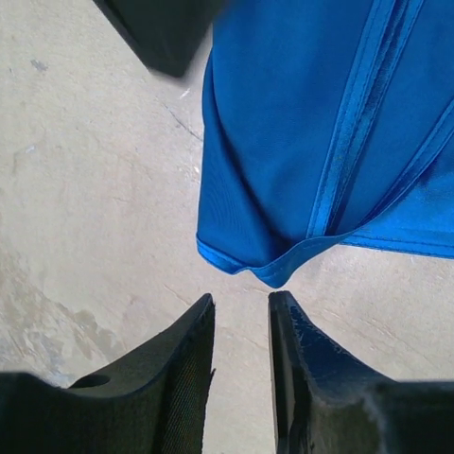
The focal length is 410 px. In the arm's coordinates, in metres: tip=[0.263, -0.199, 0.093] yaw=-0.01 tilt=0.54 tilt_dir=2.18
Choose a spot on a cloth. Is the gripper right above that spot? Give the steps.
Cloth: pixel (392, 108)
Going straight down, the gripper lands at: (297, 230)
Offset right in the picture ≈ 0.038 m
Offset up in the picture ≈ 0.061 m
Picture right, in the arm's axes = (cos(yaw), sin(yaw)) = (cos(-0.01), sin(-0.01)) = (1.000, -0.010)
Picture up, in the arm's axes = (-sin(yaw), cos(yaw)) = (0.010, 1.000)
Move = offset right × picture right + offset up × picture up = 0.038 × (1.000, -0.010) + 0.061 × (0.010, 1.000) = (0.039, 0.061) m
Goal = tip + move = (0.263, -0.199) + (0.039, 0.061) = (0.302, -0.138) m
Length of the move = √(0.039² + 0.061²) = 0.072 m
Lined up (within 0.02 m)? 0.072 ≥ 0.02, so no
